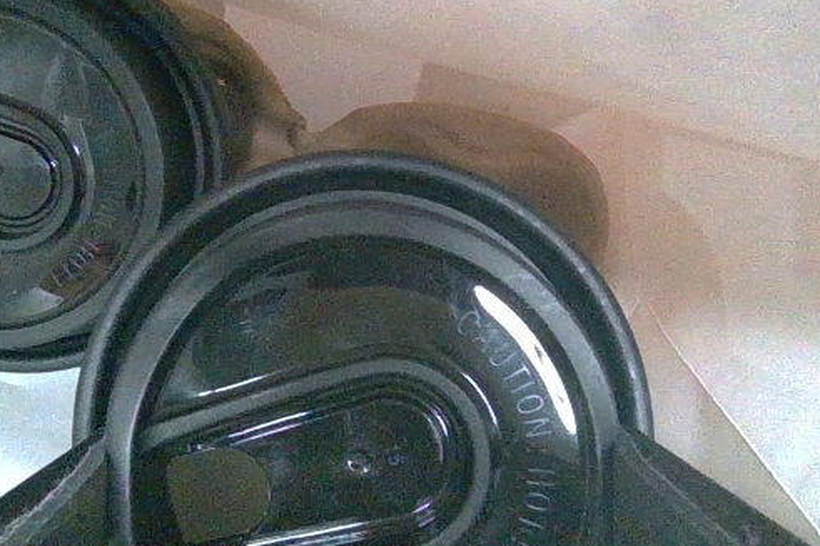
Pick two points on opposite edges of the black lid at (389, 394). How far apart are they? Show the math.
Real size ≈ 8.1 cm
Opposite edges: (79, 394), (647, 394)
Size in pixels = 647 − 79 = 568 px
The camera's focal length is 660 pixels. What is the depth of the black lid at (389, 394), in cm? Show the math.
Depth = focal length × real size / size in pixels = 660 × 8.1 / 568 = 9.4 cm
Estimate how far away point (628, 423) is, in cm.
9.2
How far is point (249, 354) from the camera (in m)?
0.090
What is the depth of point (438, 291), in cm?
9.0
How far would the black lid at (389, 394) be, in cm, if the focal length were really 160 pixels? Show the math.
Depth = focal length × real size / size in pixels = 160 × 8.1 / 568 = 2.3 cm
